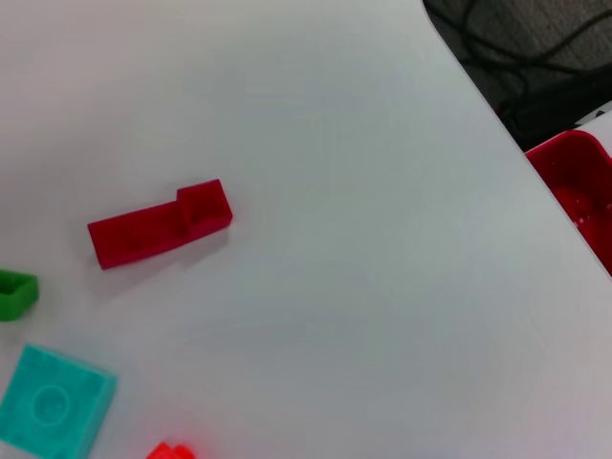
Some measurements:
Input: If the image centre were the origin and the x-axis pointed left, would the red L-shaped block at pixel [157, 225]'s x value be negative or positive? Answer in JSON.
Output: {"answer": "positive"}
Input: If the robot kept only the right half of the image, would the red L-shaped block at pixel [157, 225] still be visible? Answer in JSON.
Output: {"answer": "no"}
